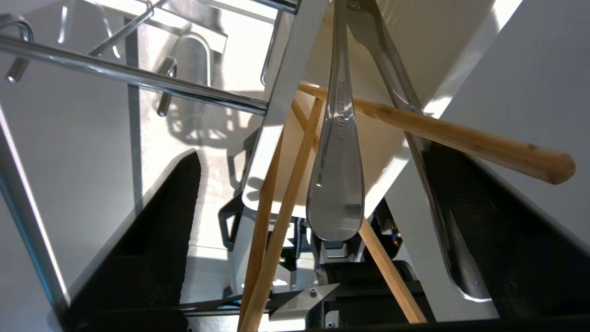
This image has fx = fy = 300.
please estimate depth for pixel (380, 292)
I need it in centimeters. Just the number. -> 45.2
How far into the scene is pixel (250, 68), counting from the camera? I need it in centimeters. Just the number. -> 69.8
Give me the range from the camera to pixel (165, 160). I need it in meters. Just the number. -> 0.865
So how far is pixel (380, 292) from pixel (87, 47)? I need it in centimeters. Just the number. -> 54.6
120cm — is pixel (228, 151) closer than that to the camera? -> Yes
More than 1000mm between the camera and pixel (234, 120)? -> No
